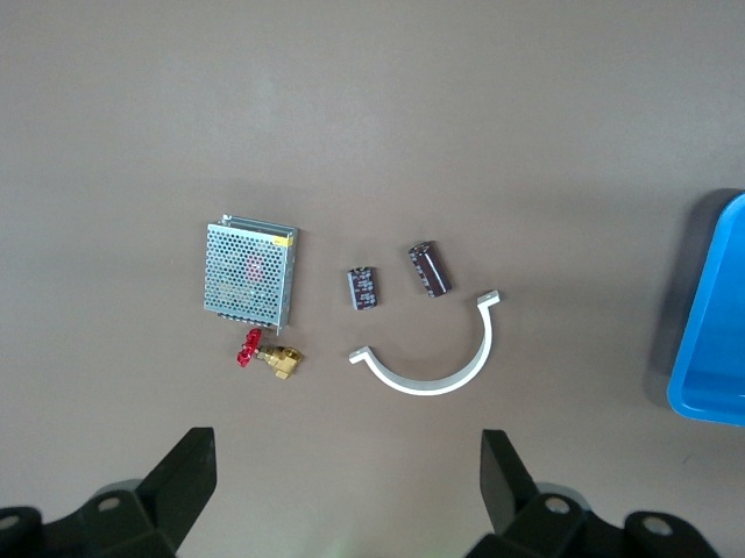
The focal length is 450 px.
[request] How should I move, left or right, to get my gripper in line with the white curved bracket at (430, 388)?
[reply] Hmm, right.
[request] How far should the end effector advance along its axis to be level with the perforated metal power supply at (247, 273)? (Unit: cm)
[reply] 38.1 cm ahead.
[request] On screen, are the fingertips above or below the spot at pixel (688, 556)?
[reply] In the image, the fingertips are above the spot at pixel (688, 556).
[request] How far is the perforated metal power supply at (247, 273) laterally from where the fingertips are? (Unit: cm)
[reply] 14.5 cm left, roughly.
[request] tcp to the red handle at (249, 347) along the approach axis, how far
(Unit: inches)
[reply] Around 15.4 in forward.
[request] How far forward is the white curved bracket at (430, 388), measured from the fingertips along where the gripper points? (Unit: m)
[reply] Approximately 0.397 m.
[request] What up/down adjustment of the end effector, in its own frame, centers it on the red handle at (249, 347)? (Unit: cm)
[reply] It's 5.1 cm down in the gripper's frame.
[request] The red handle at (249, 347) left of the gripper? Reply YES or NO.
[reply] YES
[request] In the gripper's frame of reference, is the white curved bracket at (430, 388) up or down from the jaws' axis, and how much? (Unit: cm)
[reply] The gripper should go 10.5 cm down.
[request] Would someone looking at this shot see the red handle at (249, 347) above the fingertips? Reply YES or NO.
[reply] YES.
